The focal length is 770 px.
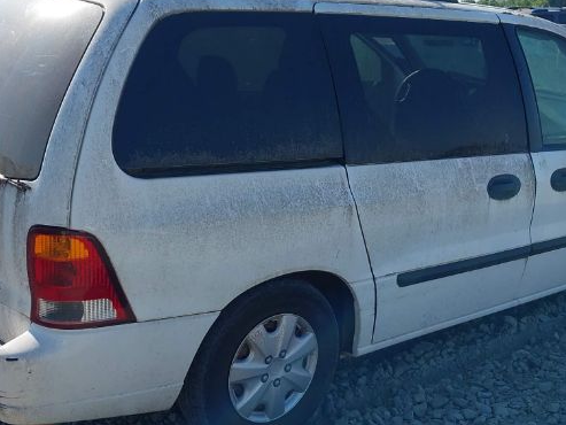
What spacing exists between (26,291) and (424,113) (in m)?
1.86

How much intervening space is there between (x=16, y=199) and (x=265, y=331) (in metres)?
1.10

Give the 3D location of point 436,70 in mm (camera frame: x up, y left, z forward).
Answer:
(668, -725, 3616)

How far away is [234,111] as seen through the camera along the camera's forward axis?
2.92 meters

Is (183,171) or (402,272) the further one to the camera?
(402,272)

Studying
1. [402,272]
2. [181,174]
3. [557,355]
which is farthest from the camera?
[557,355]

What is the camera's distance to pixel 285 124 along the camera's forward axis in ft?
9.96

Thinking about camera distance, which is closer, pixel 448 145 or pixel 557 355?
pixel 448 145

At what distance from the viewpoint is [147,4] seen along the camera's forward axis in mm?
2781

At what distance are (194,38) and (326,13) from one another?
0.67m

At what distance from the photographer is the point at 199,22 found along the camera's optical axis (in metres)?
2.89

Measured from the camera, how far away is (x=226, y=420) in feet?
10.1

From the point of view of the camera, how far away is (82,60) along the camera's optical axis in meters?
2.67

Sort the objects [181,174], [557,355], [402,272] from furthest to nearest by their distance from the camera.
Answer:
[557,355] > [402,272] > [181,174]

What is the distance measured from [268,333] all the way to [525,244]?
154 cm

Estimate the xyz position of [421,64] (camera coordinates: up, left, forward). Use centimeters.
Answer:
(69, -65, 358)

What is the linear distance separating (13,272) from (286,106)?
1.19 meters

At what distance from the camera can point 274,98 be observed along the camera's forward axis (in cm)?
304

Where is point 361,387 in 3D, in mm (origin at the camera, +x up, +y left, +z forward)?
(-840, -376, 3716)

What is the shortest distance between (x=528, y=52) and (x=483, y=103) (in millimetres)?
516

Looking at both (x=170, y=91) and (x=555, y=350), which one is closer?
(x=170, y=91)

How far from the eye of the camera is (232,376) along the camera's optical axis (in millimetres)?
3073

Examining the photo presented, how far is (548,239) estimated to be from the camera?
4023mm
